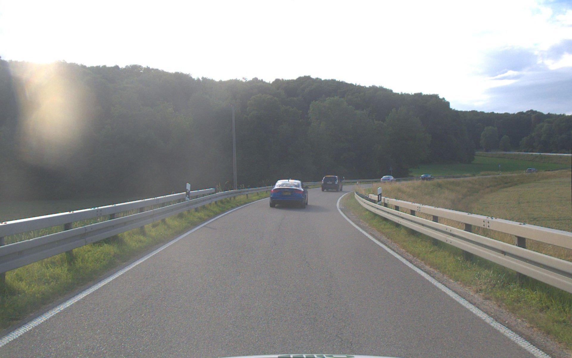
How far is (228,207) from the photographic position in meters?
22.5

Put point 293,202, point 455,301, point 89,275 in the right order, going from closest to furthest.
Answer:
point 455,301
point 89,275
point 293,202

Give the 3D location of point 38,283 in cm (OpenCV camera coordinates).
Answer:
(-369, 150, 704)

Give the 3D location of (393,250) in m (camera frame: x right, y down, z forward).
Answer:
(2.41, 1.66, 11.27)

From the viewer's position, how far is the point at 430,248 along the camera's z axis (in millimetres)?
10500

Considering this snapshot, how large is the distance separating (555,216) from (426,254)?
54.2 m

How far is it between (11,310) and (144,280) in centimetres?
212

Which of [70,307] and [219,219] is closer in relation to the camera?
[70,307]

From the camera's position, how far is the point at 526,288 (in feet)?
21.3

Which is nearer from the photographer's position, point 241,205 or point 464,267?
point 464,267

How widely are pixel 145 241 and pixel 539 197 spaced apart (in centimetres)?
8119

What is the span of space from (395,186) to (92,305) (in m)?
57.2

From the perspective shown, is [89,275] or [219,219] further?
[219,219]

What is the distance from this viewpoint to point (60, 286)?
23.5 ft

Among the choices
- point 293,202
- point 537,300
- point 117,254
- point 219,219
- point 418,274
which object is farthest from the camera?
point 293,202

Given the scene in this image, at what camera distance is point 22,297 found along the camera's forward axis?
626cm

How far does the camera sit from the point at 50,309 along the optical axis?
608 cm

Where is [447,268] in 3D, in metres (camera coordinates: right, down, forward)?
(2.83, 1.58, 8.68)

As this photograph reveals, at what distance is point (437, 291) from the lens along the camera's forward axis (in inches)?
283

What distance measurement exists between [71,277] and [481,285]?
6338mm

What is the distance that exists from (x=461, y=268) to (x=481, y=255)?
108 centimetres

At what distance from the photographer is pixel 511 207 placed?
224 feet

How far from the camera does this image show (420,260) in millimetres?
9652
